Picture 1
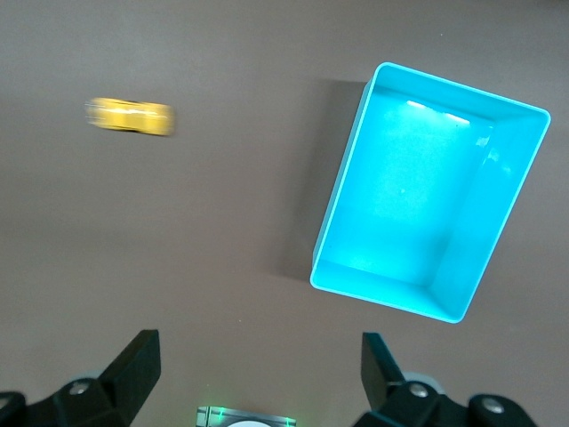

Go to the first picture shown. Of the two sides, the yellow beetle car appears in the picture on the left.
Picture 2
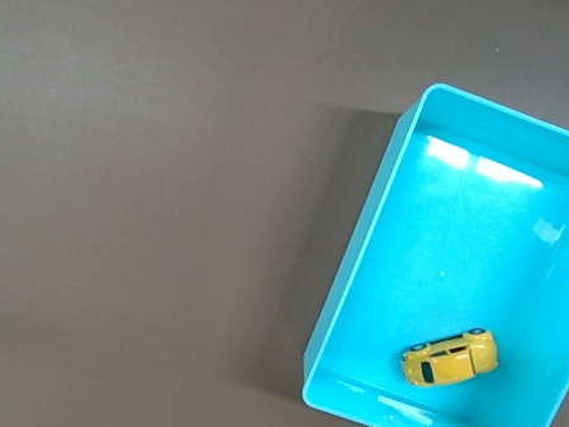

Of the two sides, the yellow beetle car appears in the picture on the right.
